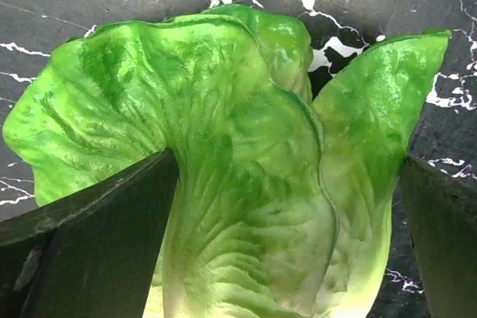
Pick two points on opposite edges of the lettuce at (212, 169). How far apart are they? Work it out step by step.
True size: about 13.9 cm
Edge pixels: (6, 144), (393, 192)
Size in pixels = sqrt((393 - 6)^2 + (192 - 144)^2) = 390 px
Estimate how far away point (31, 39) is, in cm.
16.3
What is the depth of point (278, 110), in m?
0.128
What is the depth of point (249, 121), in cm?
12.8
